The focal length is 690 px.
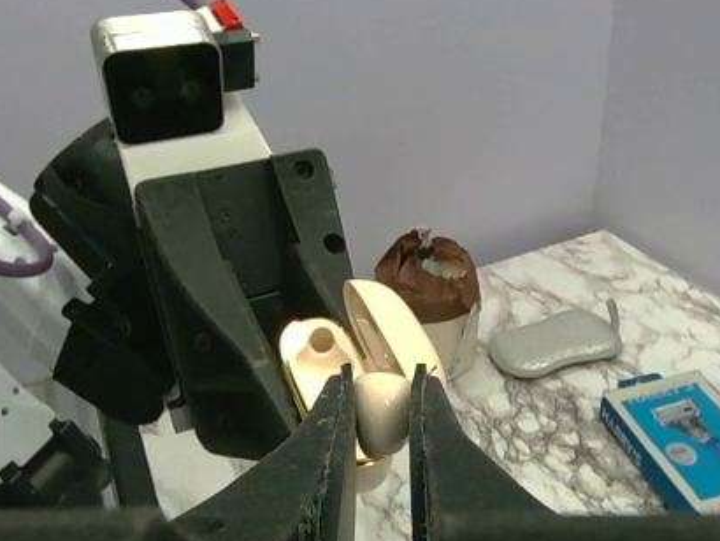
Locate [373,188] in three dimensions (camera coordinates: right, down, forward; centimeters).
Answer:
(1.8, -10.3, 88.3)

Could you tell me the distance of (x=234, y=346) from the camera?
0.728 feet

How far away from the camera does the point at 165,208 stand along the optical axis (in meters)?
0.247

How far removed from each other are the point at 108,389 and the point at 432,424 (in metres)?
0.310

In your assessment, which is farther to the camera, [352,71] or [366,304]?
[352,71]

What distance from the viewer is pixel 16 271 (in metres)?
0.368

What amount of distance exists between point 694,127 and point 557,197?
0.751 feet

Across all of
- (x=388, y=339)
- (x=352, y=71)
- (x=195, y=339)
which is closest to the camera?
(x=388, y=339)

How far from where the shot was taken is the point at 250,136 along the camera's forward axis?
285 mm

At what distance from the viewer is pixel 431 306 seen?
70.1 centimetres

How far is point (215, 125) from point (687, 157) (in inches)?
29.76

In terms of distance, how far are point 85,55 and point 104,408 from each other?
432mm

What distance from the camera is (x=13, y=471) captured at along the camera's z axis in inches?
19.17

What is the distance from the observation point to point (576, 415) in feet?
2.282

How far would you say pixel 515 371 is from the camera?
29.47 inches

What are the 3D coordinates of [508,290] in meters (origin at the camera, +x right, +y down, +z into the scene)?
(0.198, 0.027, 0.908)

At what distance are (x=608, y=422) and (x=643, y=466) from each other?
2.48 inches

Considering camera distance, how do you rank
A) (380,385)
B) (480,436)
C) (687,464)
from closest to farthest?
(380,385) < (687,464) < (480,436)

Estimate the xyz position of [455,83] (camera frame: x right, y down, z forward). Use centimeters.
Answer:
(12.0, -23.3, 86.5)

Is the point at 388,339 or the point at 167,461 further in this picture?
the point at 167,461

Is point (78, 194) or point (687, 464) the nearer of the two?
point (78, 194)

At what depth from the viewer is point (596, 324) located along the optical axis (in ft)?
2.612

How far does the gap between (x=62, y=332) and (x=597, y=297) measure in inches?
27.03
